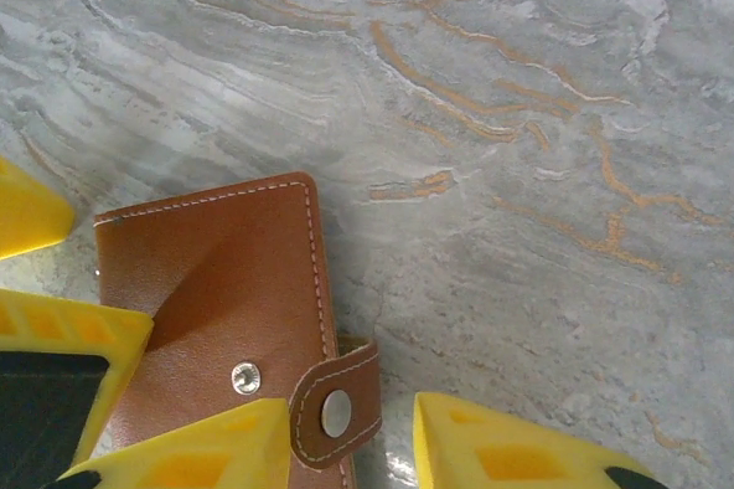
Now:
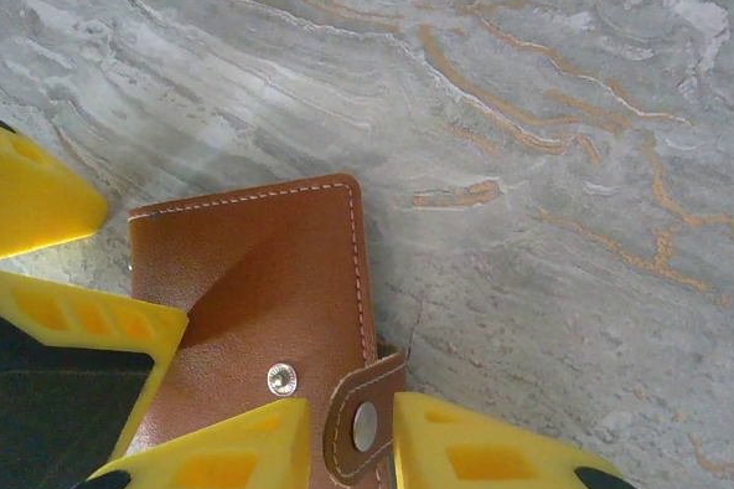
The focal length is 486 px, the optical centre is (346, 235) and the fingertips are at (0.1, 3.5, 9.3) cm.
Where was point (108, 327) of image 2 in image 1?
[61, 331]
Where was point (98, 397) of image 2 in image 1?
[51, 398]
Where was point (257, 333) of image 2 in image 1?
[220, 333]
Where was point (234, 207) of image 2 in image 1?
[195, 209]
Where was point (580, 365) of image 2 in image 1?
[539, 349]
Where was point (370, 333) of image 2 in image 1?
[329, 328]
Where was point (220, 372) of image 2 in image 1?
[186, 373]
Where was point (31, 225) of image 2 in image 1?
out of view
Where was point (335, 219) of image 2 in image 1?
[292, 217]
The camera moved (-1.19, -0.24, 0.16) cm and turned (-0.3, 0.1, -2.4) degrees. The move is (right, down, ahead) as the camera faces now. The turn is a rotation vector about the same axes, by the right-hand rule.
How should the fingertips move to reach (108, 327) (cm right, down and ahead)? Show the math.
Same point in image 1: (61, 331)
Lens distortion: small
Without the rotation = (61, 331) rotated by (0.3, -0.1, 2.4) degrees = (56, 316)
Parallax in x = 56 - 108 = -52 px
Pixels from centre = 56 - 346 = -290 px
Depth = (focal length * move right - pixels from centre * move ahead) / parallax = (486 * (-1.19) - (-290) * 0.16) / (-52) = (-578.34 - (-46.4)) / (-52) = -531.94 / (-52) = 10.2 cm
Right of the camera = (x - centre x) * depth / focal length = (108 - 346) * 10.2 / 486 = -5.0 cm
Down from the camera = (y - centre y) * depth / focal length = (327 - 235) * 10.2 / 486 = 1.9 cm
From the fingertips = (right, down, depth) - fingertips = (-5.0, 1.9, 10.2) - (0.1, 3.5, 9.3) = (-5.1, -1.6, 0.9) cm
Between the fingers? no
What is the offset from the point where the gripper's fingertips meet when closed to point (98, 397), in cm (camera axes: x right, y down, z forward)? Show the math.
Same point in image 1: (51, 398)
Lens distortion: small
Without the rotation = (51, 398) rotated by (0.3, -0.1, 2.4) degrees = (44, 383)
Parallax in x = 44 - 98 = -54 px
Pixels from centre = 44 - 346 = -302 px
Depth = (focal length * move right - pixels from centre * move ahead) / parallax = (486 * (-1.19) - (-302) * 0.16) / (-54) = (-578.34 - (-48.32)) / (-54) = -530.02 / (-54) = 9.8 cm
Right of the camera = (x - centre x) * depth / focal length = (98 - 346) * 9.8 / 486 = -5.0 cm
Down from the camera = (y - centre y) * depth / focal length = (397 - 235) * 9.8 / 486 = 3.3 cm
From the fingertips = (right, down, depth) - fingertips = (-5.0, 3.3, 9.8) - (0.1, 3.5, 9.3) = (-5.1, -0.2, 0.5) cm
Between the fingers? no
